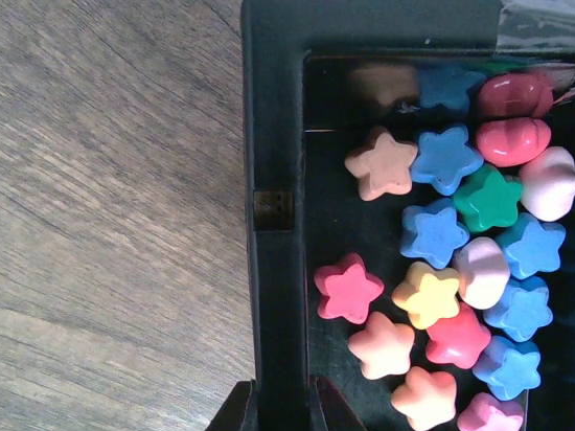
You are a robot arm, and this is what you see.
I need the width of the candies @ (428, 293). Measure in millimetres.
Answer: 21 millimetres.
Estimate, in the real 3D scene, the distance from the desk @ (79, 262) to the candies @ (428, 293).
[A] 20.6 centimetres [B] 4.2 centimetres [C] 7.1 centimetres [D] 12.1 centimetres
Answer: [D] 12.1 centimetres
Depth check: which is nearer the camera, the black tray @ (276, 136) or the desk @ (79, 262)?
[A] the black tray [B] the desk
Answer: [A] the black tray
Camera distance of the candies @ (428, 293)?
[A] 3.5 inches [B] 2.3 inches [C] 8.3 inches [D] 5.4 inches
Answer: [D] 5.4 inches
